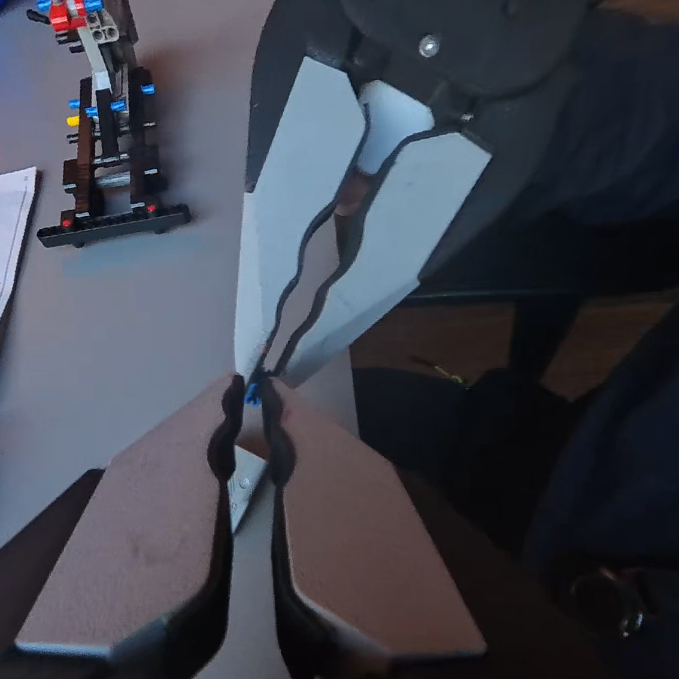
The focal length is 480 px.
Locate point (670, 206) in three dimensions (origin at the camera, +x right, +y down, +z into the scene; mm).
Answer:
(191, -71, 350)

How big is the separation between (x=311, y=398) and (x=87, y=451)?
107 mm

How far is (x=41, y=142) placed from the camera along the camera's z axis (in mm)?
338

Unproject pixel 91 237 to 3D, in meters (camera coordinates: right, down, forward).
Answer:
(-0.143, -0.055, 0.268)

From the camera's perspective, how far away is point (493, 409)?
0.403 meters

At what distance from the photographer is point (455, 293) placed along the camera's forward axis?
36.4 cm

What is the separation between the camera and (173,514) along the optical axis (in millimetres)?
77

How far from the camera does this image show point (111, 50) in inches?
12.67

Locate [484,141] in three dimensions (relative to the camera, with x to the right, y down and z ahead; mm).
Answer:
(40, -55, 167)

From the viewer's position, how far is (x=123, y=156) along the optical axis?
0.952ft

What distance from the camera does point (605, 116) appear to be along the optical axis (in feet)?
1.048

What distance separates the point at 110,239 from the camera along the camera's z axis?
0.924 ft

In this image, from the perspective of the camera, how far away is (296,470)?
0.092 m

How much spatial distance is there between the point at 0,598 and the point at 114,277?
0.763 feet
